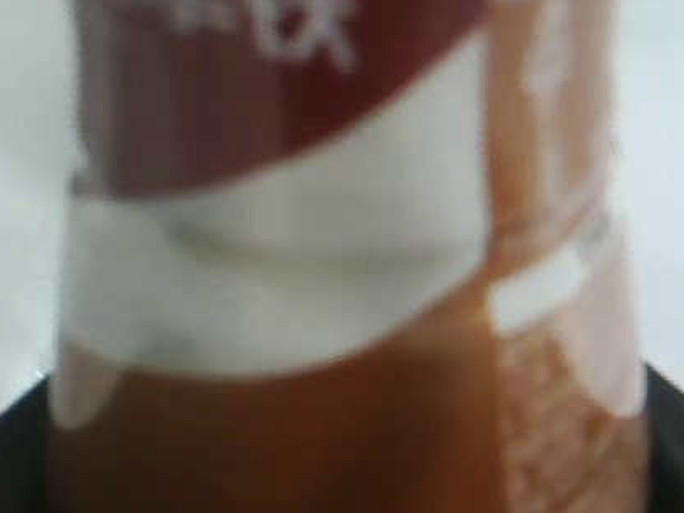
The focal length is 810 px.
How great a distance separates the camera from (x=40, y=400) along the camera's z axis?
0.306 feet

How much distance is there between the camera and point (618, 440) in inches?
3.60

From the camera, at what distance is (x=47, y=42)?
203mm

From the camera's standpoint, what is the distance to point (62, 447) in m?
0.084

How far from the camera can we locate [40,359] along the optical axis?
225 mm

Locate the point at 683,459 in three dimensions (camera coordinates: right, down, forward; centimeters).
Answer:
(3.4, 2.0, 8.2)

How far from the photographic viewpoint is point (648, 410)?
91 mm

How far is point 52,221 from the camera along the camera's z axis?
0.215 m

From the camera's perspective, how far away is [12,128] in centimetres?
19.7

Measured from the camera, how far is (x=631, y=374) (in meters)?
0.101
